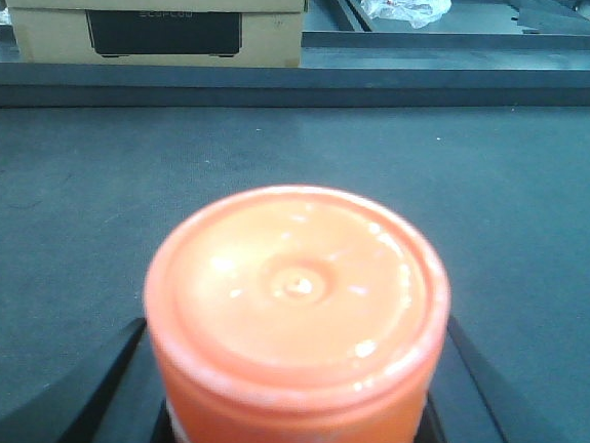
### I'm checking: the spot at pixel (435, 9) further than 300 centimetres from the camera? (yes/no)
No

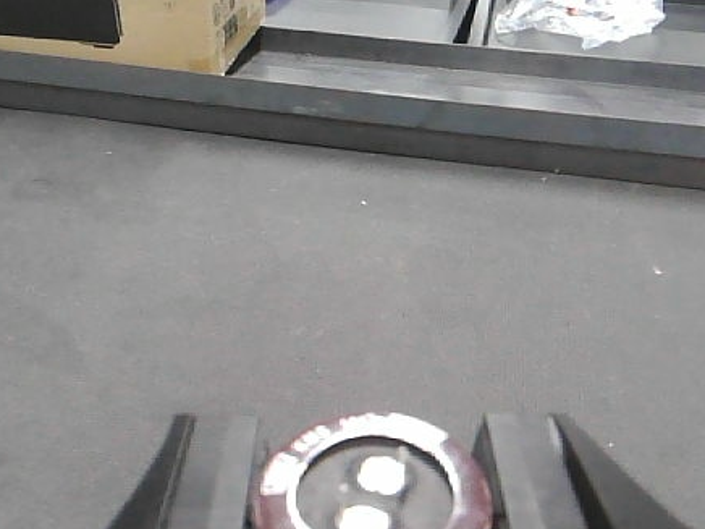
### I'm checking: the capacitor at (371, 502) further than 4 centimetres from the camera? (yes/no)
Yes

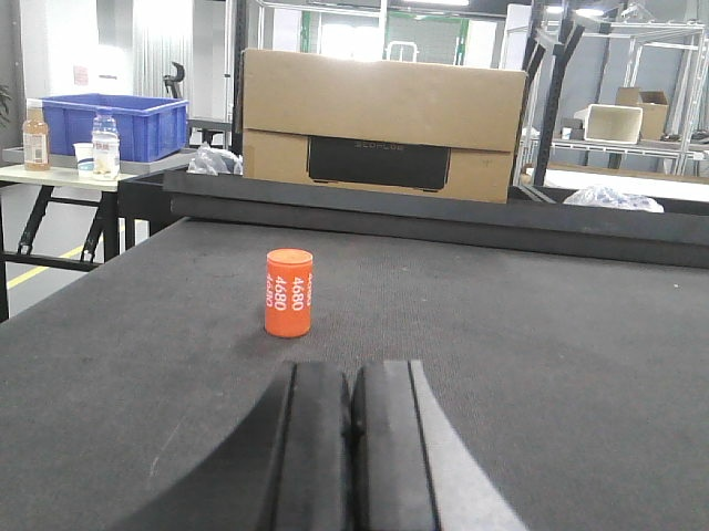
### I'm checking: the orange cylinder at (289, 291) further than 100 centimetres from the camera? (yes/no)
No

